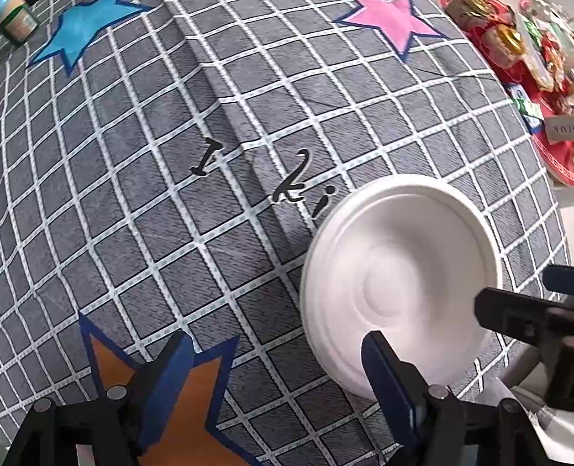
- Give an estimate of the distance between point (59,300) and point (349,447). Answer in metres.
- 0.494 m
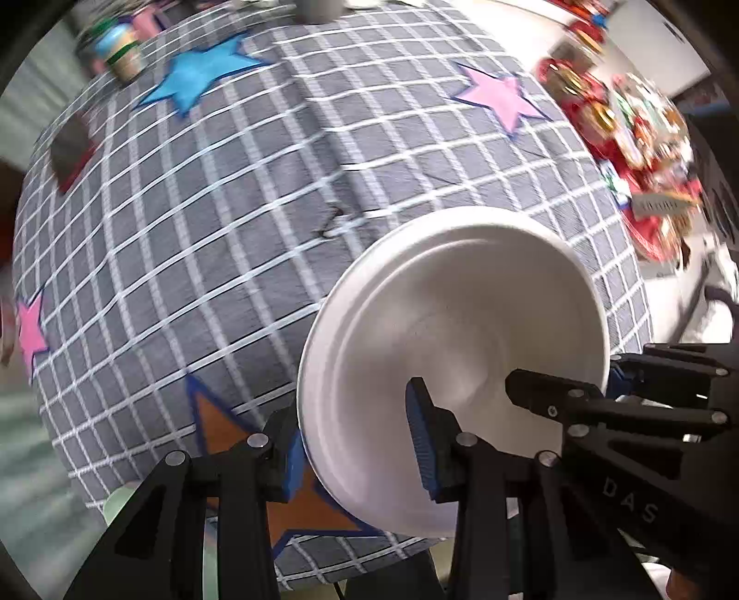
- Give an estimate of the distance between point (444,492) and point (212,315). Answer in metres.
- 0.275 m
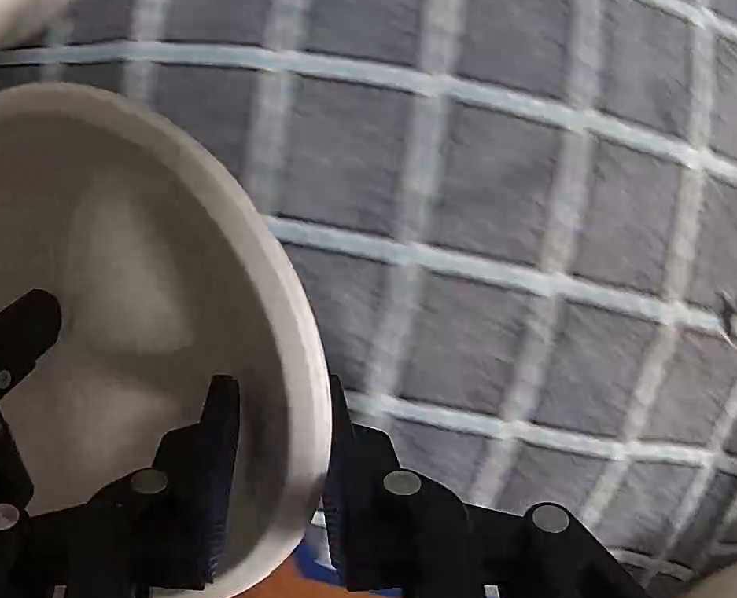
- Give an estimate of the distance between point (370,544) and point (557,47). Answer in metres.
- 0.145 m
